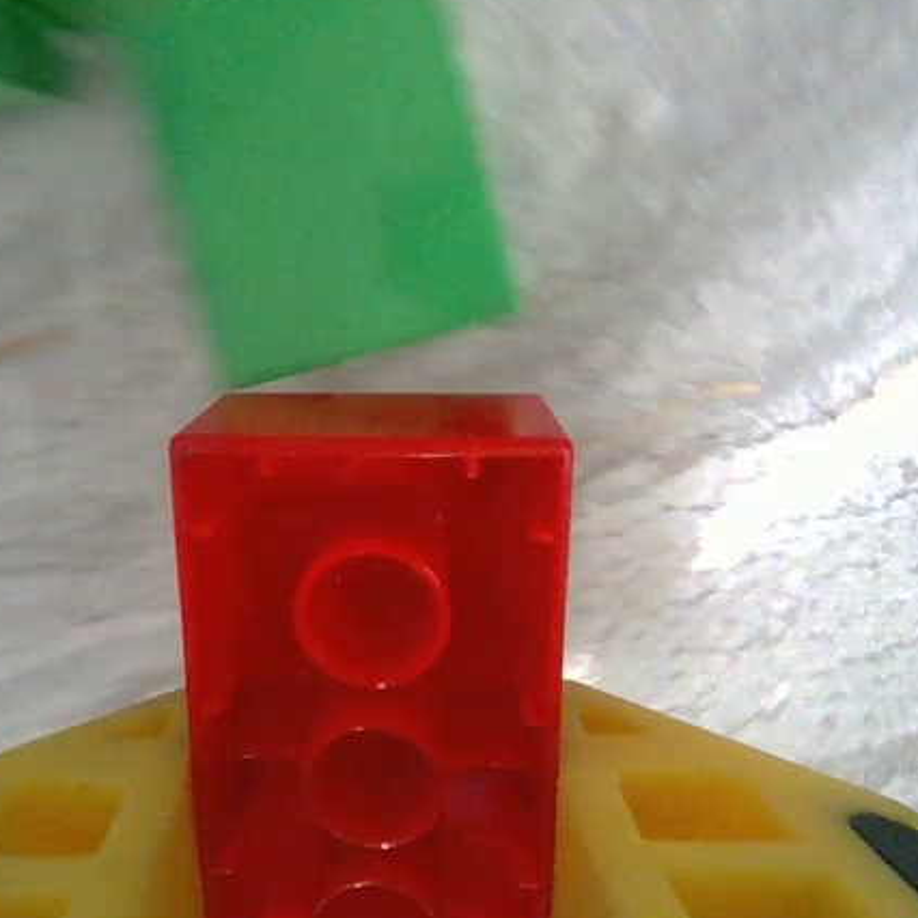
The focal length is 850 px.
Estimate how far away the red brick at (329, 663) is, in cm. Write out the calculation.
Real size: about 3.1 cm
Opposite edges: (186, 663), (561, 663)
Apparent size = 561 - 186 = 375 px
Depth = focal length * real size / apparent size = 850 * 3.1 / 375 = 7.0 cm
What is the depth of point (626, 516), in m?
0.113
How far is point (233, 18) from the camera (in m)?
0.080
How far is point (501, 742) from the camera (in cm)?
7.0
